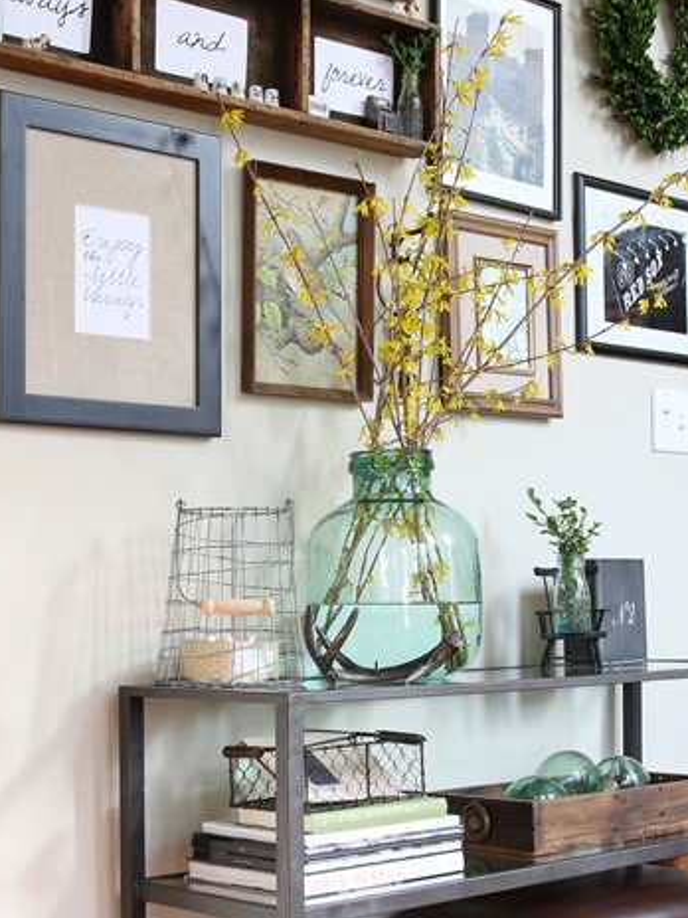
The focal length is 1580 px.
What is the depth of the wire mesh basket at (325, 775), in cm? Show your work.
Edge pixels: (228, 773), (424, 765)
Real span ≈ 26.6 cm
Apparent span = √((424 - 228)² + (773 - 765)²) = 196 px
Depth = focal length · real span / apparent span = 1580 · 26.6 / 196 = 214.4 cm
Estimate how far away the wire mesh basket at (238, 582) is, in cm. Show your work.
Edge pixels: (228, 507), (228, 686)
Real span ≈ 25.2 cm
Apparent span = 686 - 507 = 179 px
Depth = focal length · real span / apparent span = 1580 · 25.2 / 179 = 222.4 cm
